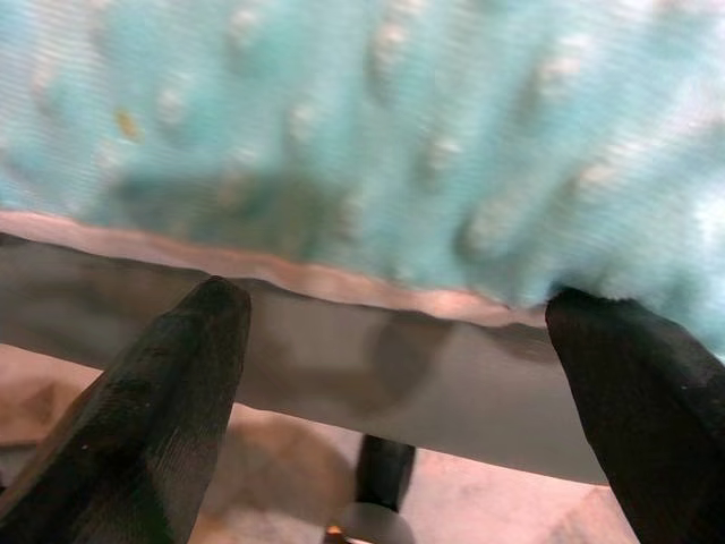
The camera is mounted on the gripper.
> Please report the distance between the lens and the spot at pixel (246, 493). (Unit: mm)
620 mm
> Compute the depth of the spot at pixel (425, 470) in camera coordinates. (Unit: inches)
23.0 in
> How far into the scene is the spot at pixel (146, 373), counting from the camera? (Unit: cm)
6.5 cm
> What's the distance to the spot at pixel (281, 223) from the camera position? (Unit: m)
0.105 m
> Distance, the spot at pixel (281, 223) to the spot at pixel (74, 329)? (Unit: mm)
153 mm
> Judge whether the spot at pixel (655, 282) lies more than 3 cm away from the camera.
yes
